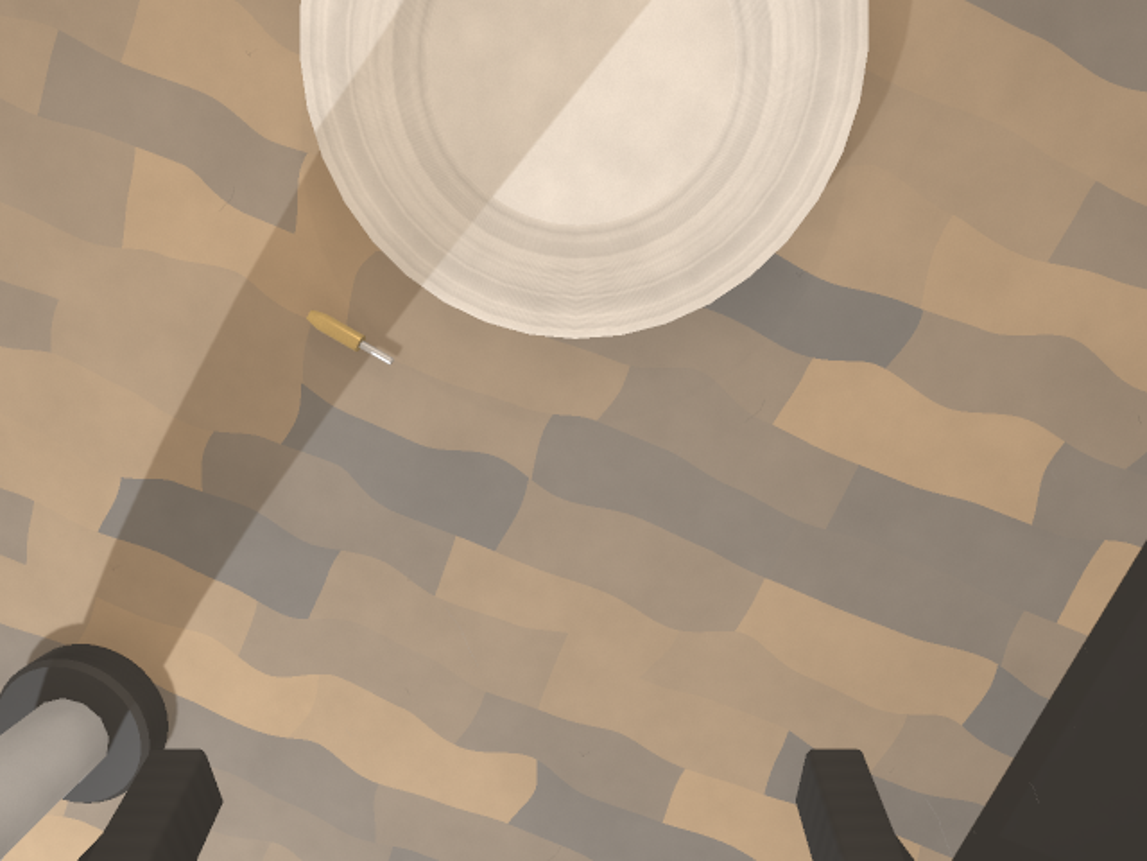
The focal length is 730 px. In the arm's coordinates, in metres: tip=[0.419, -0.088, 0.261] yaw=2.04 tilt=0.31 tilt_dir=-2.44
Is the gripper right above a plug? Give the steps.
Plug: at (344, 334)
Going straight down, the gripper lands at: (593, 427)
Error right in the picture ≈ -0.121 m
Error up in the picture ≈ 0.046 m
Picture right, in the arm's axes = (cos(yaw), sin(yaw)) = (cos(2.04), sin(2.04)) = (-0.452, 0.892)
Picture up, in the arm's axes = (-sin(yaw), cos(yaw)) = (-0.892, -0.452)
Move = error right × picture right + error up × picture up = -0.121 × (-0.452, 0.892) + 0.046 × (-0.892, -0.452) = (0.014, -0.129) m
New position = tip + move = (0.419, -0.088) + (0.014, -0.129) = (0.433, -0.217) m
Distance to move = √(0.014² + (-0.129)²) = 0.130 m
Lined up (within 0.02 m)? 0.130 ≥ 0.02, so no
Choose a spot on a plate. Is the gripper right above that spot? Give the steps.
Plate: at (581, 144)
Going straight down, the gripper lands at: (593, 427)
Error right in the picture ≈ -0.006 m
Error up in the picture ≈ 0.134 m
Picture right, in the arm's axes = (cos(yaw), sin(yaw)) = (cos(2.04), sin(2.04)) = (-0.452, 0.892)
Picture up, in the arm's axes = (-sin(yaw), cos(yaw)) = (-0.892, -0.452)
Move = error right × picture right + error up × picture up = -0.006 × (-0.452, 0.892) + 0.134 × (-0.892, -0.452) = (-0.117, -0.066) m
New position = tip + move = (0.419, -0.088) + (-0.117, -0.066) = (0.302, -0.154) m
Distance to move = √((-0.117)² + (-0.066)²) = 0.134 m
Lined up (within 0.02 m)? 0.134 ≥ 0.02, so no
